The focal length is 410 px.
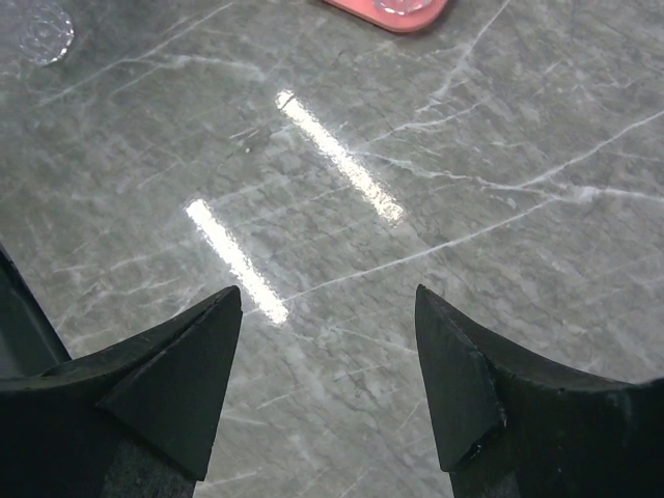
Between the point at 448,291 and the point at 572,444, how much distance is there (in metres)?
0.276

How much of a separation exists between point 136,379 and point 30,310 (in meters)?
0.419

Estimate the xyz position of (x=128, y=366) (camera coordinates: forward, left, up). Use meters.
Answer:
(0.077, 0.040, -0.023)

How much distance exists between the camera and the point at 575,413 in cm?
4.7

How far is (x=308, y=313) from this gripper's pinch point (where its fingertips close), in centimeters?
19.7

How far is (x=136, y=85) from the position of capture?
0.403m

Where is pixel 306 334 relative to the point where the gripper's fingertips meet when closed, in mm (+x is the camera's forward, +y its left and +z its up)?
(190, 23, -55)

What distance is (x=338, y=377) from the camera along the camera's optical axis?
1.084 feet

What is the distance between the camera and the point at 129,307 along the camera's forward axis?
37.5 cm

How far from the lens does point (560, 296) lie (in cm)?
30.6

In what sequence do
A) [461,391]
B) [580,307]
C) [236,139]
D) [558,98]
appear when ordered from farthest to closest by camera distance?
[236,139]
[558,98]
[580,307]
[461,391]

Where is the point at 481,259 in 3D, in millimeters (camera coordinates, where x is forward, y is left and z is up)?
(320, -111, -10)

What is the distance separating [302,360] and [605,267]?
24.6cm

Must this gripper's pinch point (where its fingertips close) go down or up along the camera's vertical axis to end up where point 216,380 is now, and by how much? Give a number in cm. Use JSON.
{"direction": "down", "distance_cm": 2.1}

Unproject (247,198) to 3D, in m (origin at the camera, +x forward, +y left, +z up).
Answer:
(0.365, 0.083, 0.043)

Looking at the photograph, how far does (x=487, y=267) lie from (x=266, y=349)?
193 millimetres

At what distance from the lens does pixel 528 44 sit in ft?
1.094

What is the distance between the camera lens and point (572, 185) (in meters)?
0.314

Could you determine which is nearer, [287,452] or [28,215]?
[287,452]

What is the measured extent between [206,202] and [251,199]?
0.043 meters

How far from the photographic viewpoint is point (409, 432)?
315mm

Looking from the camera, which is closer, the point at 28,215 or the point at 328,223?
the point at 328,223

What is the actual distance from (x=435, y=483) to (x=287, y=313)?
17.4 cm

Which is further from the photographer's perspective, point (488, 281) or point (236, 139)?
point (236, 139)

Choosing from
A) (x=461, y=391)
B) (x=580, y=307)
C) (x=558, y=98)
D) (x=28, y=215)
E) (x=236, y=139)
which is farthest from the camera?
(x=28, y=215)

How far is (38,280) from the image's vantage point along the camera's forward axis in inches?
15.66

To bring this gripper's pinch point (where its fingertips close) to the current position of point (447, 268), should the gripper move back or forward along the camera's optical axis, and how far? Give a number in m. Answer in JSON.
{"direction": "forward", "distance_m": 0.175}
